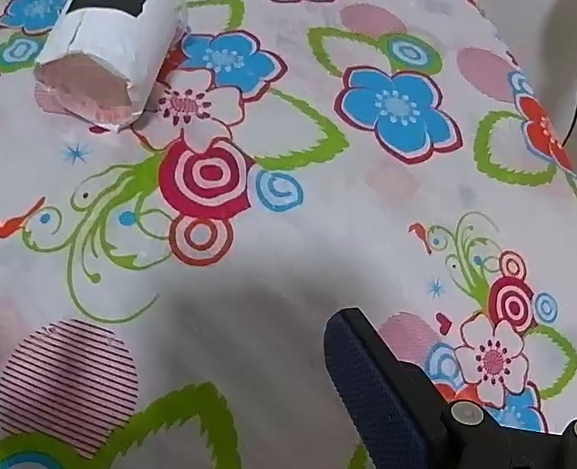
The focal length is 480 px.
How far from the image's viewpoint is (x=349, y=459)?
0.555ft

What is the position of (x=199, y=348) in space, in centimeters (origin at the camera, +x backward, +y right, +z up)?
(-18.6, -3.4, -4.6)

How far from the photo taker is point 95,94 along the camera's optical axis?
22.7 cm

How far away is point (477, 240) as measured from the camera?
0.234 metres

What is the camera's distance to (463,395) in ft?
0.611

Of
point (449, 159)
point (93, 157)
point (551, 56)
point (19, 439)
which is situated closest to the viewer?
point (19, 439)

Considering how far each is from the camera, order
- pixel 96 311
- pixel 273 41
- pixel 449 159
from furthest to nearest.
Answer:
1. pixel 273 41
2. pixel 449 159
3. pixel 96 311

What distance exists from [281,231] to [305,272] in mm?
24

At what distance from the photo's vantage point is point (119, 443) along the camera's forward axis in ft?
0.524

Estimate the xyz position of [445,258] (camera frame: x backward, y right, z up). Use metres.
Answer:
(-0.225, 0.078, -0.013)

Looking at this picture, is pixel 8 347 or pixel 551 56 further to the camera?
pixel 551 56

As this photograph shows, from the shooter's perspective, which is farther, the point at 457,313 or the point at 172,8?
the point at 172,8

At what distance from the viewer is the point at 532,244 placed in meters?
0.236

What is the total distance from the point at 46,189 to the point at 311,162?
13.9 cm

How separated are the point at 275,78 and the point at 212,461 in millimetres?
220

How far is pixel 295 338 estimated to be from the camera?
194 millimetres

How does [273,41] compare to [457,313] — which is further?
[273,41]

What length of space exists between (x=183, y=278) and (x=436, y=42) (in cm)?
26.4

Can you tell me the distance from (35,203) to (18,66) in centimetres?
12.7

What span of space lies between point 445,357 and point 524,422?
52mm

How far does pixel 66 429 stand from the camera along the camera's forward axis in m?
0.159

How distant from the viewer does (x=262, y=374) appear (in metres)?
0.184

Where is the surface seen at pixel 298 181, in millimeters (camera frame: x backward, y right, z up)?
(-240, 5, 26)
